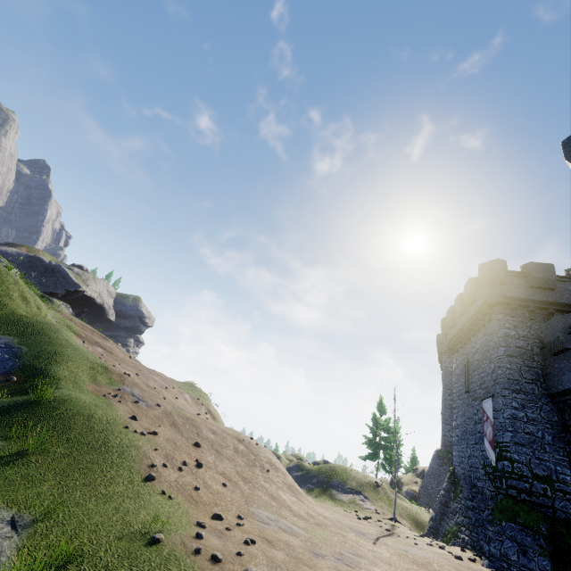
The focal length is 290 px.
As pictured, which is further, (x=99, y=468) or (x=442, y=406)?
(x=442, y=406)

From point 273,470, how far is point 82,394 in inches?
381

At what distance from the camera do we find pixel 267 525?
9188 mm

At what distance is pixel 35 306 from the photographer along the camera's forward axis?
69.7 ft

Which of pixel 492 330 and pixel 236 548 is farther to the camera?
pixel 492 330

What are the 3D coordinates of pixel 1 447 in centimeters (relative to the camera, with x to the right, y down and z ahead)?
(-782, 446, 786)

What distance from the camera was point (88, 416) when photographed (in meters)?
10.5

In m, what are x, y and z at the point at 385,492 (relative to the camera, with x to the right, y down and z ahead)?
(8.66, 17.90, 24.64)

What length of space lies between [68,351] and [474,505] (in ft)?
84.7

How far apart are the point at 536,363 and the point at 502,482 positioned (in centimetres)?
707

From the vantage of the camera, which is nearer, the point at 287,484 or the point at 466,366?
the point at 287,484

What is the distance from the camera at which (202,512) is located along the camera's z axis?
331 inches

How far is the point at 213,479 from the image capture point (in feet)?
35.6

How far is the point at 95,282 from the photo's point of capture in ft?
213

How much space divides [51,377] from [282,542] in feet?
38.8

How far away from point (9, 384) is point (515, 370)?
25.8 metres

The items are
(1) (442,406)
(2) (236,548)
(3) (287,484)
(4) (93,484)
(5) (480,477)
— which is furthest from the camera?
(1) (442,406)

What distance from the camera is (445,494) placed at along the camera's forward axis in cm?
2217

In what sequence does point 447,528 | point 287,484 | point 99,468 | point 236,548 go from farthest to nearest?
point 447,528
point 287,484
point 99,468
point 236,548

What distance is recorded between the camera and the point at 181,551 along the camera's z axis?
6.12m

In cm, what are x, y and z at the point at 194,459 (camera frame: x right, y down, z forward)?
(-370, 708, 1166)

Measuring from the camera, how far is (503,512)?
556 inches

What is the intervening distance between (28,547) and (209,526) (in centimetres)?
395
